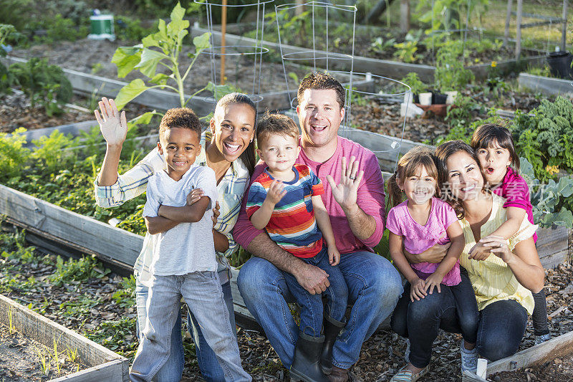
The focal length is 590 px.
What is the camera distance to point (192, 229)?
101 inches

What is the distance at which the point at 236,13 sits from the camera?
10867 millimetres

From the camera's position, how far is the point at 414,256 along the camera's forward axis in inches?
108

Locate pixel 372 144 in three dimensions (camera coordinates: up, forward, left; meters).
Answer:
(0.39, 4.96, -0.72)

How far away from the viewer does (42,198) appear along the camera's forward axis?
14.4ft

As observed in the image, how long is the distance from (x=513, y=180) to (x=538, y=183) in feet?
4.34

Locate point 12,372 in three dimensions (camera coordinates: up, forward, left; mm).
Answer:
(-834, 2721, 1261)

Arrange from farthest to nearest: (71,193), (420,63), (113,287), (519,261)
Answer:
(420,63) → (71,193) → (113,287) → (519,261)

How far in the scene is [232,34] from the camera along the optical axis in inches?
391

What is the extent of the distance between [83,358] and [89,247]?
138 cm

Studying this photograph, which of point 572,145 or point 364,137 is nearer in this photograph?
point 572,145

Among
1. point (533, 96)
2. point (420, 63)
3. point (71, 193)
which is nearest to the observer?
point (71, 193)

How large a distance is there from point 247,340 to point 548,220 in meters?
1.93

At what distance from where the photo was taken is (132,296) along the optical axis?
3.49 m

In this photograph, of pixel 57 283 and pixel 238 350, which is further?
pixel 57 283

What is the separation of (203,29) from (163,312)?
8.10 m

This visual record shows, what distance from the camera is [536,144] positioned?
3.94 metres

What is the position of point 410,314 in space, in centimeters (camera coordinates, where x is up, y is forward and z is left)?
(-56, 267, -56)

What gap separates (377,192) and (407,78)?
3759mm

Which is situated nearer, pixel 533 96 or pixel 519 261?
pixel 519 261

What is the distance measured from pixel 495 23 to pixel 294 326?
10271mm

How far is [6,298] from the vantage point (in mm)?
3096

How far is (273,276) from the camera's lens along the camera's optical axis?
2.76m
